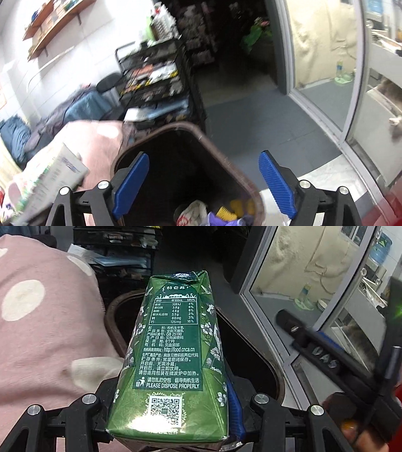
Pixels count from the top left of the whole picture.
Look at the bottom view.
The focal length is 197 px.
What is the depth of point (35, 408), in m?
0.062
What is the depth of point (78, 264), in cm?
35.7
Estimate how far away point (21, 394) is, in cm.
10.7
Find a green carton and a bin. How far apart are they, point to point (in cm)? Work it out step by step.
Green carton: pixel (174, 359), depth: about 8.5 cm
Bin: pixel (252, 353), depth: about 31.9 cm
Difference in the image plane: about 14.3 cm
Depth difference = 31.9 - 8.5 = 23.4 cm
Straight-line distance = sqrt(difference in the image plane^2 + depth difference^2) = sqrt(14.3^2 + 23.4^2) = 27.4 cm
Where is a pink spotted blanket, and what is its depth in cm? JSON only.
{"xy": [26, 327], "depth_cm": 16.8}
